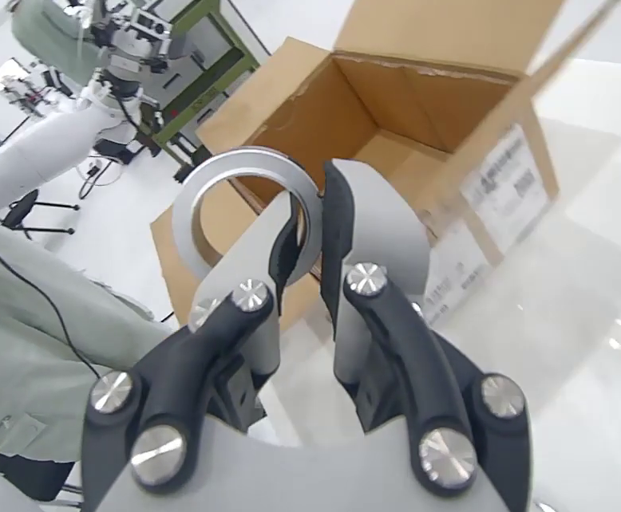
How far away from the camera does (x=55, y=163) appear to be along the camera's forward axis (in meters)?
0.59

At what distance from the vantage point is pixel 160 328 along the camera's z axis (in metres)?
0.92

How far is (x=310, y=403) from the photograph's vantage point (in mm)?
457

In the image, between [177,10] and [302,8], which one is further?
[302,8]

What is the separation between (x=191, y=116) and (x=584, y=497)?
6.163 ft

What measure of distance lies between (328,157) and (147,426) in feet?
1.79

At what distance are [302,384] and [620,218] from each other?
0.38 metres

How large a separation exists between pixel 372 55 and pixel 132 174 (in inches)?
112.10

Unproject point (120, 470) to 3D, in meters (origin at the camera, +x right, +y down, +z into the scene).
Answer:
(-0.031, 0.034, 0.066)

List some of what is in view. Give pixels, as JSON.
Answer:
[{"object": "grey ring", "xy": [238, 163]}]

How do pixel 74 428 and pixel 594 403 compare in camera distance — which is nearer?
pixel 594 403

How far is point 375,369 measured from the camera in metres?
0.09

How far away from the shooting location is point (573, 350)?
32.2cm

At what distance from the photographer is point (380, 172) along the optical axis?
0.55m

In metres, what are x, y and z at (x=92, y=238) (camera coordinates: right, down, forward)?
(-1.498, -0.117, 2.586)

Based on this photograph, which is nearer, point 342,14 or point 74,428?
point 74,428

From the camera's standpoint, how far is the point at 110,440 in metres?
0.07

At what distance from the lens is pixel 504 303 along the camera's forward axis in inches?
14.70
